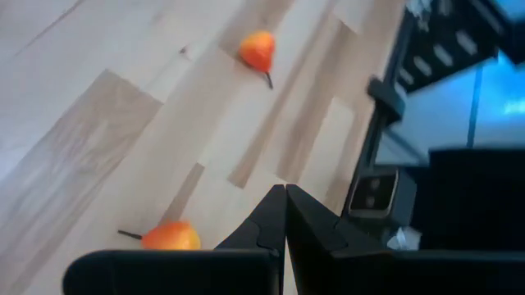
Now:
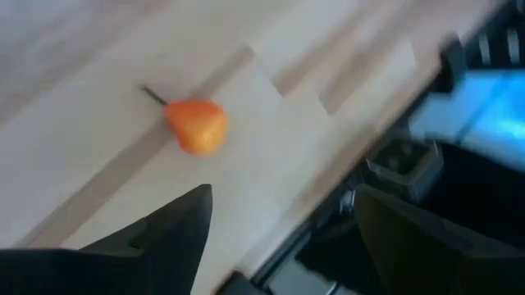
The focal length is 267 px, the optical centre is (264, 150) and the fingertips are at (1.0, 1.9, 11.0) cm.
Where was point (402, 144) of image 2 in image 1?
[372, 180]
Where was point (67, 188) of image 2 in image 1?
out of view
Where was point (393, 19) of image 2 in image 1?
[314, 89]
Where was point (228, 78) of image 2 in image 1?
[189, 194]
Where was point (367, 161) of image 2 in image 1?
[348, 208]
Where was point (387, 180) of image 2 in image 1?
[369, 219]
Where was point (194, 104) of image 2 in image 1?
[165, 228]
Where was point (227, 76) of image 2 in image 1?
[188, 193]
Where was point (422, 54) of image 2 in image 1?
[354, 101]
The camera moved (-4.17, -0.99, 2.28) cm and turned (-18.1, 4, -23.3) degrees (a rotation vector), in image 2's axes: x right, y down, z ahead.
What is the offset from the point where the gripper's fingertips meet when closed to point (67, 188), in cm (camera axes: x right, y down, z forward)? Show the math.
In image 1: out of view, so can't triangulate
Estimated depth: about 13.7 cm
Right of the camera = (x - centre x) * depth / focal length = (67 - 264) * 13.7 / 267 = -10.1 cm
Down from the camera = (y - centre y) * depth / focal length = (188 - 150) * 13.7 / 267 = 1.9 cm
From the fingertips = (right, down, depth) - fingertips = (-10.1, 1.9, 13.7) - (1.0, 1.9, 11.0) = (-11.1, 0.0, 2.7) cm
Between the fingers? no
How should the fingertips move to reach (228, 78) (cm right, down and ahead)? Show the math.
In image 1: (189, 194)
Lens distortion: small
Without the rotation = (189, 194) rotated by (18.1, -4, 23.3) degrees = (173, 73)
Shift in x = 173 - 228 = -55 px
Pixels from centre = 173 - 264 = -91 px
Depth = (focal length * move right - pixels from centre * move ahead) / shift = (267 * (-4.17) - (-91) * 2.28) / (-55) = (-1113.39 - (-207.48)) / (-55) = -905.91 / (-55) = 16.5 cm
Right of the camera = (x - centre x) * depth / focal length = (228 - 264) * 16.5 / 267 = -2.2 cm
Down from the camera = (y - centre y) * depth / focal length = (78 - 150) * 16.5 / 267 = -4.4 cm
From the fingertips = (right, down, depth) - fingertips = (-2.2, -4.4, 16.5) - (1.0, 1.9, 11.0) = (-3.2, -6.3, 5.5) cm
Between the fingers? no
